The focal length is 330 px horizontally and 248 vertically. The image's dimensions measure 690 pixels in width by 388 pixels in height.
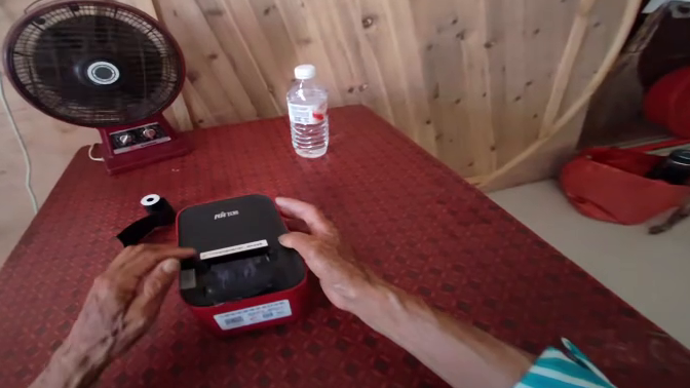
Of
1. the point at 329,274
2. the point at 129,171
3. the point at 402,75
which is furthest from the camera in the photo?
the point at 402,75

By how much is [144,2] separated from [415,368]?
2.968 ft

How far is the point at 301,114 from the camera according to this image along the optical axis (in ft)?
1.750

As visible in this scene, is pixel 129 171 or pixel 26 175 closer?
pixel 129 171

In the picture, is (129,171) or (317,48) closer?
(129,171)

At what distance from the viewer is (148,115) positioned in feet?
1.934

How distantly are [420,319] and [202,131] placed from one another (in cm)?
61.5

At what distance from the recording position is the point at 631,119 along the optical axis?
203.8 centimetres

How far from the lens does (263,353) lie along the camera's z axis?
367 millimetres

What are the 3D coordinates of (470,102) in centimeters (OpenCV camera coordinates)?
(39.4, -40.1, 119.7)

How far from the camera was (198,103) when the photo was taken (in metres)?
0.788

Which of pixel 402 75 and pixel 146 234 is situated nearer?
pixel 146 234

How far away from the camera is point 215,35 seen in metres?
0.686

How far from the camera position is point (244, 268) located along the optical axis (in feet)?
1.013

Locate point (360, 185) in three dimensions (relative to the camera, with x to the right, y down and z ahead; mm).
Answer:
(22, -20, 582)

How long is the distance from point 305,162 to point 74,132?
765 mm

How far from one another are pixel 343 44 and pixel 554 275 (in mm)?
762

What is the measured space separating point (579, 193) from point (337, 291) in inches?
61.49

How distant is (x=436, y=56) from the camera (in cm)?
100.9

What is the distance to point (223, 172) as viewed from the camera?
1.939 ft

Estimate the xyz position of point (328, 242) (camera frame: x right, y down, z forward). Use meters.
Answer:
(-0.018, 0.058, 0.329)

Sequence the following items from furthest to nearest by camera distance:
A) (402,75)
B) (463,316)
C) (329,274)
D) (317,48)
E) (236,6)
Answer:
(402,75) → (317,48) → (236,6) → (463,316) → (329,274)

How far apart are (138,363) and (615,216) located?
67.92 inches
